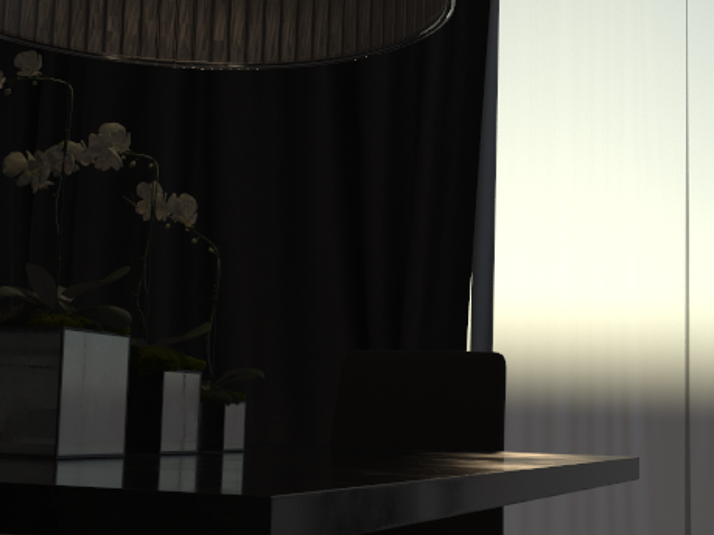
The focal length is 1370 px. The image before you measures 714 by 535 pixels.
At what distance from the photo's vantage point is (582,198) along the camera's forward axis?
452 centimetres

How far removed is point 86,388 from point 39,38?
0.85m

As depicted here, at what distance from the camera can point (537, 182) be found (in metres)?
4.57

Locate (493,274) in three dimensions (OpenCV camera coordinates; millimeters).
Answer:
(458, 23, 4575)

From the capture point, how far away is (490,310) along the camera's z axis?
15.0ft

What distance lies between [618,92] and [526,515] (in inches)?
55.7

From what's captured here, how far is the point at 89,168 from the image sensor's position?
470 cm

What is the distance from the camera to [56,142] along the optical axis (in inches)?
190

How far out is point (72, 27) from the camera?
2179 millimetres

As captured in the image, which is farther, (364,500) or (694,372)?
(694,372)

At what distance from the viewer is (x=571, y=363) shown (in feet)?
14.7

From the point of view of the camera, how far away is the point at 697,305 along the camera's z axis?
4.35 meters

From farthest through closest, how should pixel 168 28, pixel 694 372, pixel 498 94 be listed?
pixel 498 94 → pixel 694 372 → pixel 168 28

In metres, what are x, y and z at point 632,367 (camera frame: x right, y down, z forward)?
(0.88, 0.32, 4.37)

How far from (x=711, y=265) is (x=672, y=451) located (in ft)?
2.00

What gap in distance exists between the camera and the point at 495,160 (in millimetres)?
4614

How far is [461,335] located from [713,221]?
89 centimetres

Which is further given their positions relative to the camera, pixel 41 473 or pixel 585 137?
pixel 585 137

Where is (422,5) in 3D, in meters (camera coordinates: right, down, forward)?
(0.10, -0.38, 2.00)

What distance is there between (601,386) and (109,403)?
2.98 m

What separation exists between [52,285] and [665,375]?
10.0ft

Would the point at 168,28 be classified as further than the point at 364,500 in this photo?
Yes

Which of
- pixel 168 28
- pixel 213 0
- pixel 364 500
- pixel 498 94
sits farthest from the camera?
pixel 498 94
